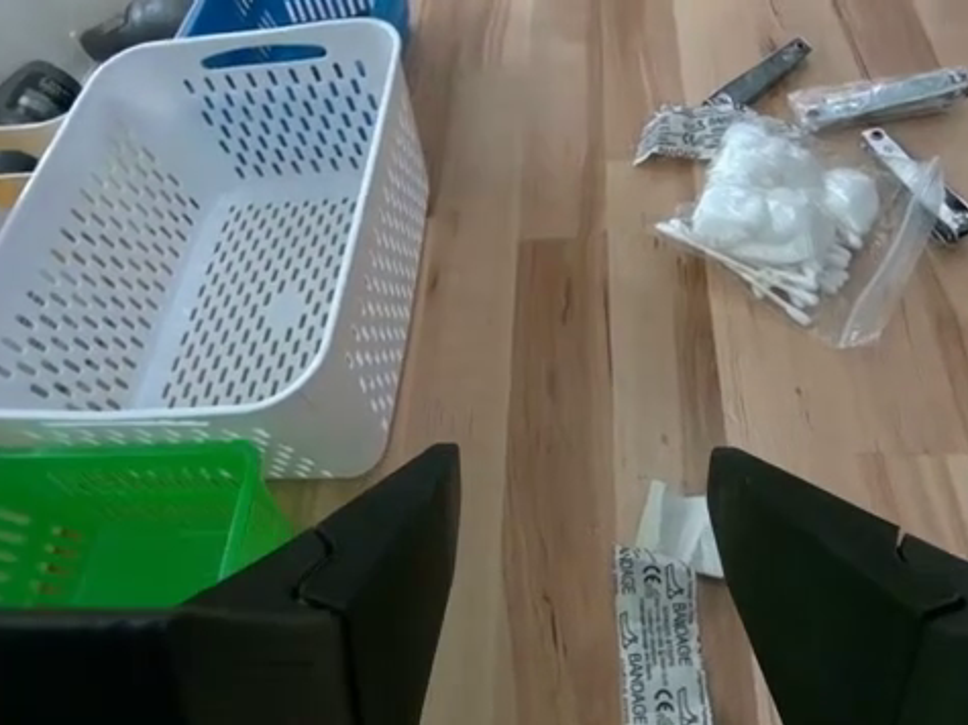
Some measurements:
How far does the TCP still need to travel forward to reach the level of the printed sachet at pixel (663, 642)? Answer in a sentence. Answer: The gripper's remaining advance to be level with the printed sachet at pixel (663, 642) is 8.6 cm.
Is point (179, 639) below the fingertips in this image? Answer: Yes.
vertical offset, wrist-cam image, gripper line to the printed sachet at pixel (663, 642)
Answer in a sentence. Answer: On the wrist cam picture, the printed sachet at pixel (663, 642) is away from where the fingers aim, vertically, by 11.1 cm down.
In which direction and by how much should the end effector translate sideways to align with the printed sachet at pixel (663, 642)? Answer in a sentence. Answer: The arm's lateral step to align the jaws with the printed sachet at pixel (663, 642) is 3.6 cm to the right.
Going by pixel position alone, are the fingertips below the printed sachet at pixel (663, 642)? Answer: No.
